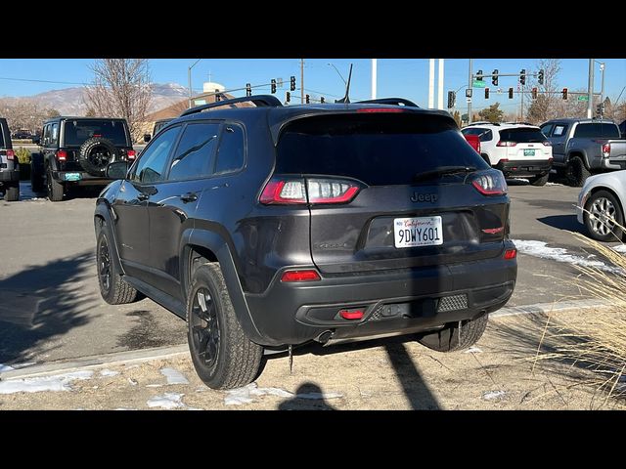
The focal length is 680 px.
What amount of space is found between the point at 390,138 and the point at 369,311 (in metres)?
1.08

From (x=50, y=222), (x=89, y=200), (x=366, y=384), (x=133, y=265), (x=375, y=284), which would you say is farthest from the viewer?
(x=89, y=200)

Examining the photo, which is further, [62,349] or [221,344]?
[62,349]

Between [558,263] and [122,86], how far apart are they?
26.3 meters

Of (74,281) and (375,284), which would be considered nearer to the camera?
(375,284)

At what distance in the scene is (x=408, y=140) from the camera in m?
4.15

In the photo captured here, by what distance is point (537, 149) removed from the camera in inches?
755

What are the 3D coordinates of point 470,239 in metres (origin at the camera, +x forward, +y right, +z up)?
(4.07, 0.95, -0.03)

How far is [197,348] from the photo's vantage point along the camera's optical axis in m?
4.45

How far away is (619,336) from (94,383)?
3268 mm

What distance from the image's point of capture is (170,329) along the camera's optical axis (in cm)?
577

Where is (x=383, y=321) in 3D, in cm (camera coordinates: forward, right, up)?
(380, 40, -49)

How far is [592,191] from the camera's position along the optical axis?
10.3 meters

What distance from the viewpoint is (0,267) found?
332 inches

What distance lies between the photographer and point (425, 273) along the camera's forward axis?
3.85 metres

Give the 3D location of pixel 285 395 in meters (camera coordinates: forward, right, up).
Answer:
(4.24, -0.17, -1.01)

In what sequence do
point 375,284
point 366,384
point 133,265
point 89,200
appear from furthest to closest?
point 89,200 → point 133,265 → point 366,384 → point 375,284

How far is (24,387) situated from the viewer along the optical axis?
170 inches

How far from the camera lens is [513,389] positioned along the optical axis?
14.0ft

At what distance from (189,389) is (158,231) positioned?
1333 millimetres

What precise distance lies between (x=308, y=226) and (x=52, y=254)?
262 inches

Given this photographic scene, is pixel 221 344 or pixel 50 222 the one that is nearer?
pixel 221 344

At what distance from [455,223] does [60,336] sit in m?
3.41
